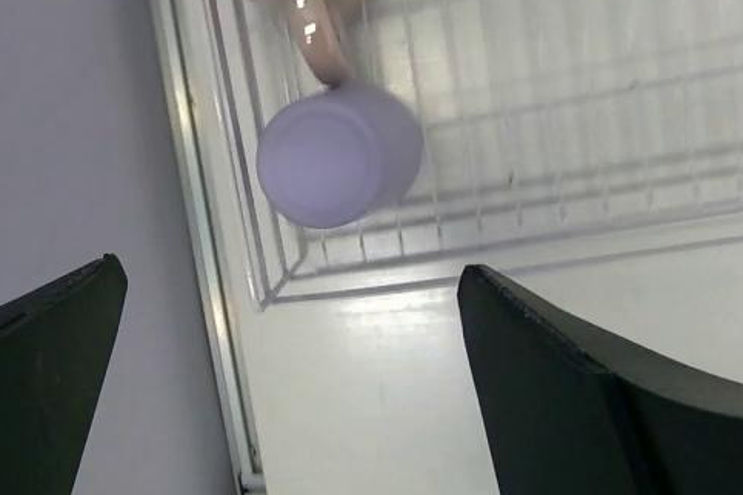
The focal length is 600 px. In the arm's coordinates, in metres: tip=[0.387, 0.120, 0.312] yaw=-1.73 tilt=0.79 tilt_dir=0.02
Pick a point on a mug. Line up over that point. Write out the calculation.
Mug: pixel (340, 151)
Where the gripper would land: (350, 214)
Error right in the image ~ -0.006 m
Error up in the image ~ 0.028 m
Image right, in the arm's axes = (cos(yaw), sin(yaw)) = (cos(-1.73), sin(-1.73)) = (-0.159, -0.987)
Image up, in the arm's axes = (-sin(yaw), cos(yaw)) = (0.987, -0.159)
Move = error right * image right + error up * image up = -0.006 * (-0.159, -0.987) + 0.028 * (0.987, -0.159) = (0.029, 0.001) m
Target = tip + move = (0.387, 0.120) + (0.029, 0.001) = (0.416, 0.121) m
Distance to move = sqrt(0.029**2 + 0.001**2) = 0.029 m
Lined up before the move (within 0.02 m)? 0.029 >= 0.02, so no
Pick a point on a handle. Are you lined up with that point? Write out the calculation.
Handle: pixel (313, 20)
Where the gripper would land: (350, 214)
Error right in the image ~ -0.025 m
Error up in the image ~ 0.092 m
Image right, in the arm's axes = (cos(yaw), sin(yaw)) = (cos(-1.73), sin(-1.73)) = (-0.159, -0.987)
Image up, in the arm's axes = (-sin(yaw), cos(yaw)) = (0.987, -0.159)
Move = error right * image right + error up * image up = -0.025 * (-0.159, -0.987) + 0.092 * (0.987, -0.159) = (0.095, 0.010) m
Target = tip + move = (0.387, 0.120) + (0.095, 0.010) = (0.482, 0.130) m
Distance to move = sqrt(0.095**2 + 0.010**2) = 0.096 m
Lined up (within 0.02 m)? 0.096 >= 0.02, so no
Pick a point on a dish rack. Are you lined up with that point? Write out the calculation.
Dish rack: pixel (583, 13)
Where the gripper would land: (350, 214)
Error right in the image ~ 0.135 m
Error up in the image ~ 0.122 m
Image right, in the arm's axes = (cos(yaw), sin(yaw)) = (cos(-1.73), sin(-1.73)) = (-0.159, -0.987)
Image up, in the arm's axes = (-sin(yaw), cos(yaw)) = (0.987, -0.159)
Move = error right * image right + error up * image up = 0.135 * (-0.159, -0.987) + 0.122 * (0.987, -0.159) = (0.099, -0.153) m
Target = tip + move = (0.387, 0.120) + (0.099, -0.153) = (0.486, -0.033) m
Distance to move = sqrt(0.099**2 + (-0.153)**2) = 0.182 m
Lined up (within 0.02 m)? 0.182 >= 0.02, so no
